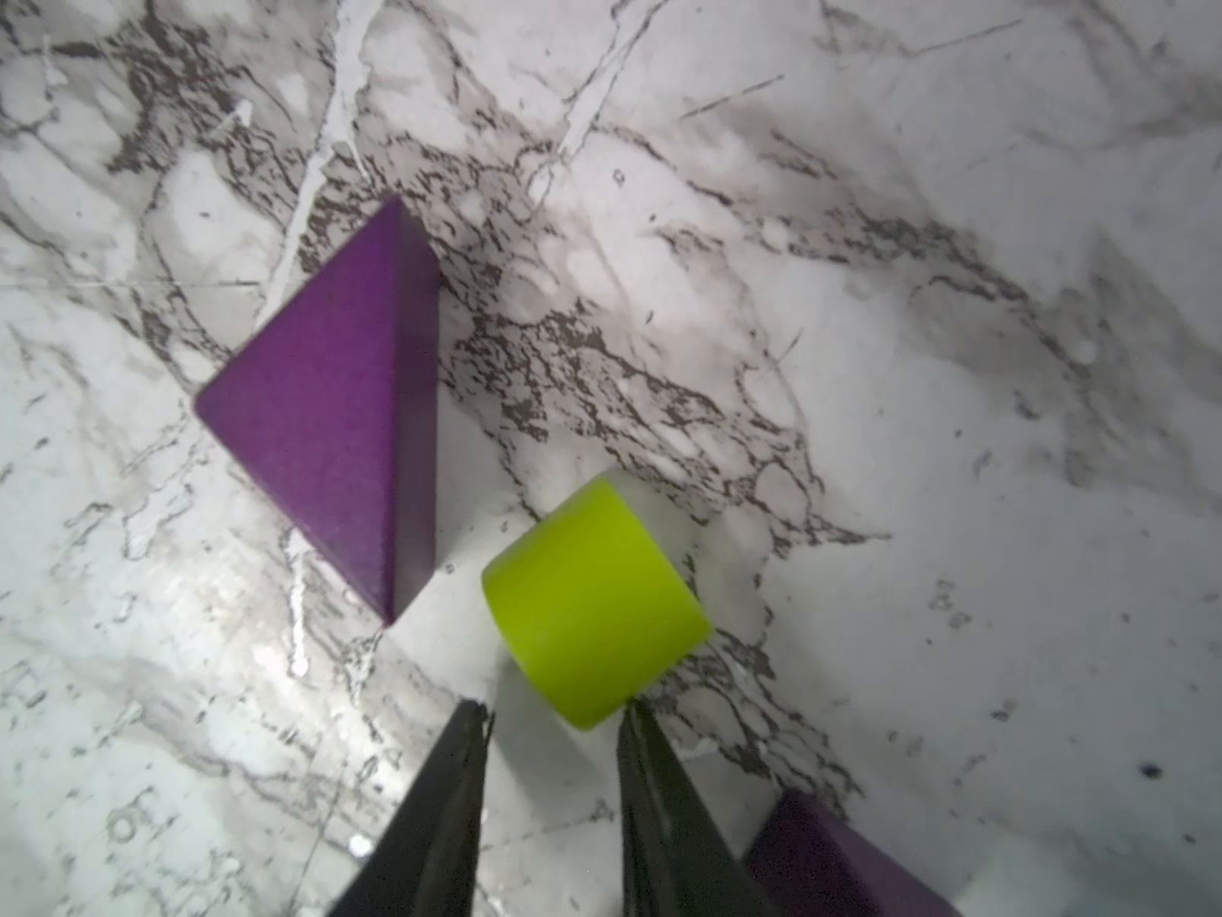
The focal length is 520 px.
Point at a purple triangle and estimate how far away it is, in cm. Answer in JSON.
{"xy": [321, 406], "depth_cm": 7.3}
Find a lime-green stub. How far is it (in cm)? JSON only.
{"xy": [596, 609], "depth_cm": 8.3}
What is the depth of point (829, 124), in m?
0.102
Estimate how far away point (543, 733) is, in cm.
10.3
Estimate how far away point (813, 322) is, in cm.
10.2
